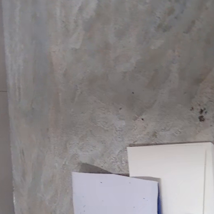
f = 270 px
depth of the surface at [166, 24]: 28.1 cm
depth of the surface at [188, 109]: 25.6 cm
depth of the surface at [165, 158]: 27.5 cm
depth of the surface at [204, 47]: 24.6 cm
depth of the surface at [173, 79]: 27.2 cm
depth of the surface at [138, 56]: 31.1 cm
